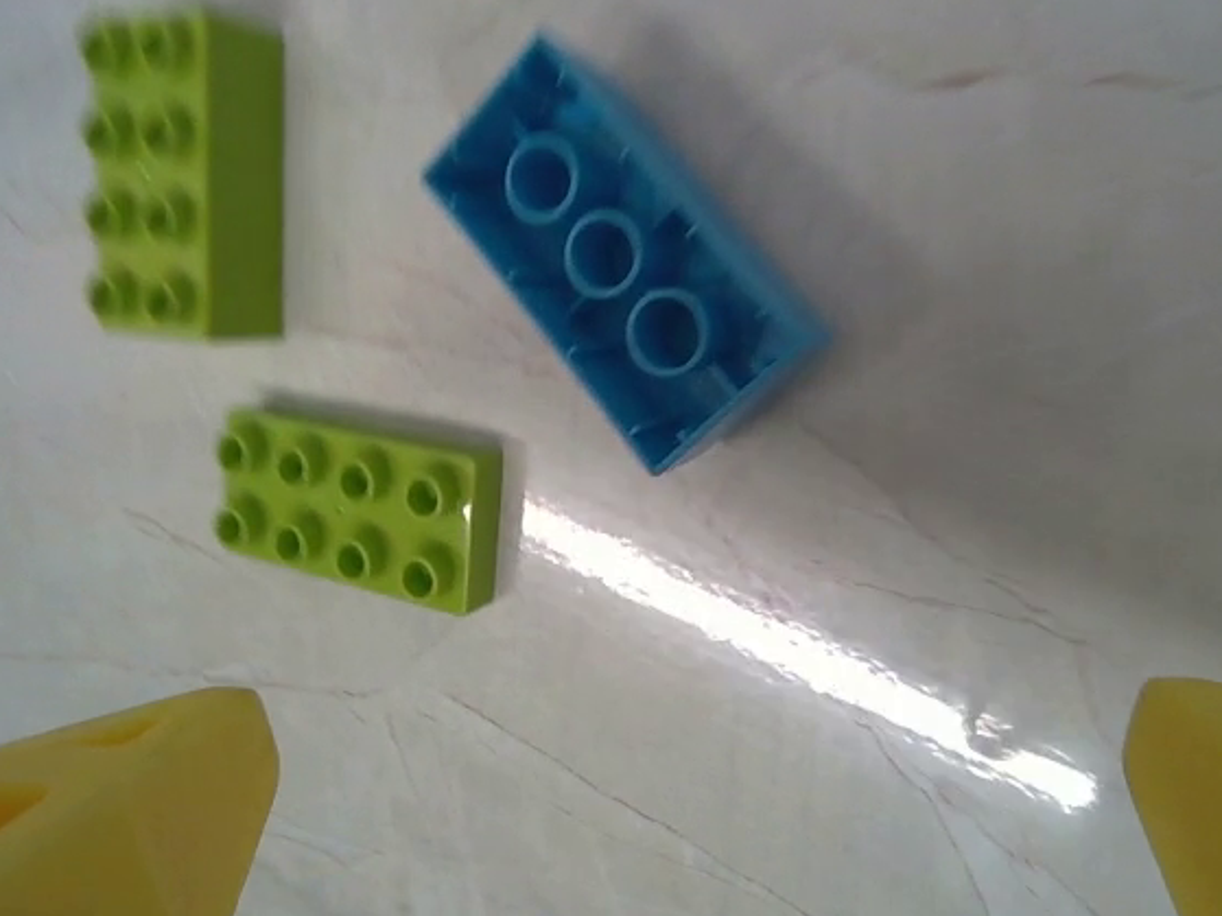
The span of the lime green brick at [184, 123] along its longest direction is 0.062 meters.
Comparing how far the lime green brick at [184, 123] and the light blue lego at [676, 324] are from the camera, the farther is the lime green brick.
Measured across, the lime green brick at [184, 123] comes to 0.036 meters.
